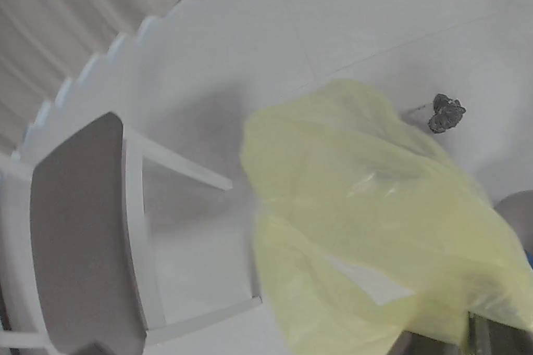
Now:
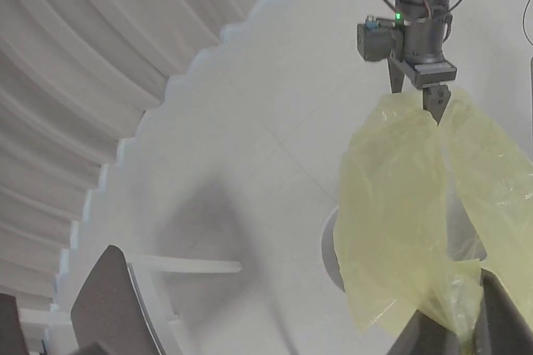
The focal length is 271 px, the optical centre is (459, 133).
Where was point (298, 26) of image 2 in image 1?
out of view
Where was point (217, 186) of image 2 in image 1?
[235, 97]
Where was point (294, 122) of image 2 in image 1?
[338, 64]
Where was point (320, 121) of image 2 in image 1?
[365, 73]
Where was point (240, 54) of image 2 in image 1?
out of view
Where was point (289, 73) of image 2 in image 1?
[349, 16]
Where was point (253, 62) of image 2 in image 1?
out of view
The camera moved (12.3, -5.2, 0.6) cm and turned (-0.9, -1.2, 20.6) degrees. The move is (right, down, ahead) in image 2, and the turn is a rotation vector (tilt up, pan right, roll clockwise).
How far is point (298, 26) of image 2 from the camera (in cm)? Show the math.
In image 1: out of view, so can't triangulate
Depth ≈ 99.2 cm
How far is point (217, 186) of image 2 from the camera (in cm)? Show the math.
In image 1: (235, 97)
Lens distortion: too large to triangulate
Depth ≈ 71.2 cm
